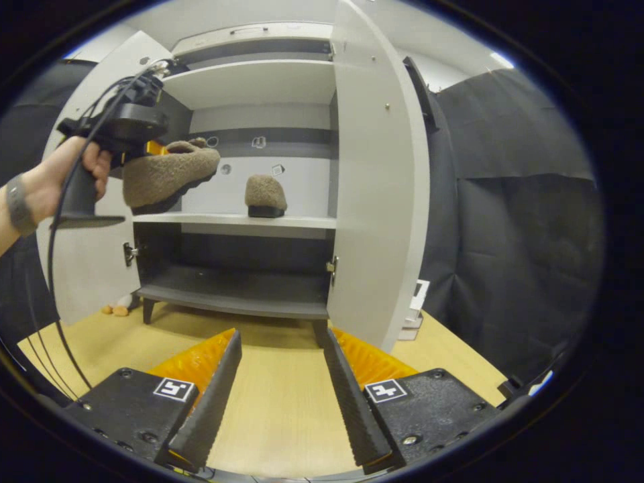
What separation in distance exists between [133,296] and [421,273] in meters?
1.19

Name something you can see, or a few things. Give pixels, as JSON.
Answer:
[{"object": "grey band", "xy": [14, 204]}]

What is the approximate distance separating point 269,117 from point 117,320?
2.775 ft

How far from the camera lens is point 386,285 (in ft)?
0.61

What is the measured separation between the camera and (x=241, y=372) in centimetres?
30.9

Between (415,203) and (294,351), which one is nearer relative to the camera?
(415,203)

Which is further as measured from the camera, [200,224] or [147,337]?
[200,224]

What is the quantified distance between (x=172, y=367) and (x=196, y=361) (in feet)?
0.05

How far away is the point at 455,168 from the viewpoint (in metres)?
0.90

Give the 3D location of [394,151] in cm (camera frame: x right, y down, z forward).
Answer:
(6.7, -8.8, 16.5)

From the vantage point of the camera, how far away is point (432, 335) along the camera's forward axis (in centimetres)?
50.0

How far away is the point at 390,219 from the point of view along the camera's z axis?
184 mm

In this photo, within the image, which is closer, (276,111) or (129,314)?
(129,314)

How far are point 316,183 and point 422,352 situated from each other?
612 millimetres

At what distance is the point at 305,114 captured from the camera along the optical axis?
23.22 inches

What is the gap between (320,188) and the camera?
0.64 m

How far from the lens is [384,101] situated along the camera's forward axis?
162 millimetres

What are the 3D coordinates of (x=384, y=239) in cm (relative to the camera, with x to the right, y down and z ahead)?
(5.9, -0.2, 19.5)
